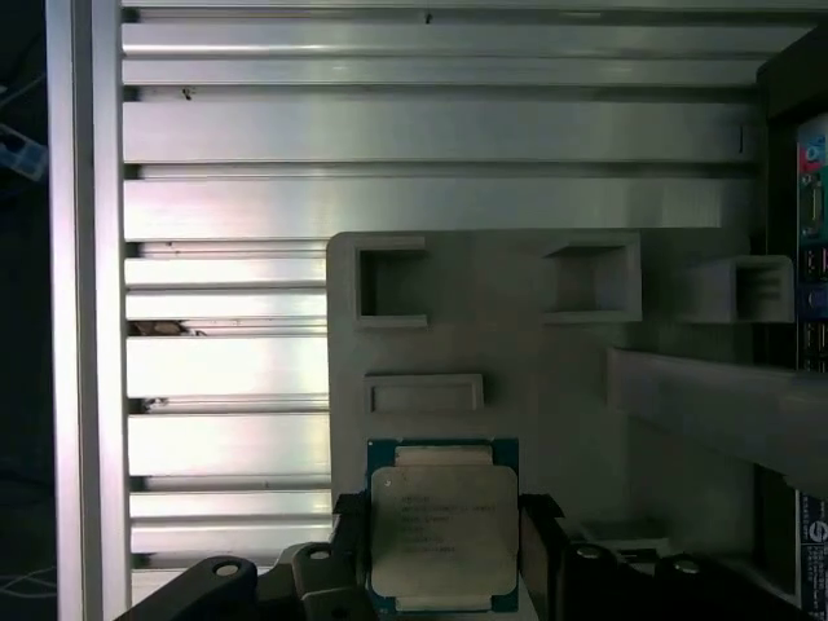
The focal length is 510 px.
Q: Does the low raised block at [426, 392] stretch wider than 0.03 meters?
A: No.
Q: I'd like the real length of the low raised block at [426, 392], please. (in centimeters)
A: 5.5 centimeters.
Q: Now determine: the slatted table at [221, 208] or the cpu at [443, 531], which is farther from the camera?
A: The slatted table.
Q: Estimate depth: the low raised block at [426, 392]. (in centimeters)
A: 24.5 centimeters.
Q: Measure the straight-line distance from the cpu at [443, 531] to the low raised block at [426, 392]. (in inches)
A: 4.2 inches.
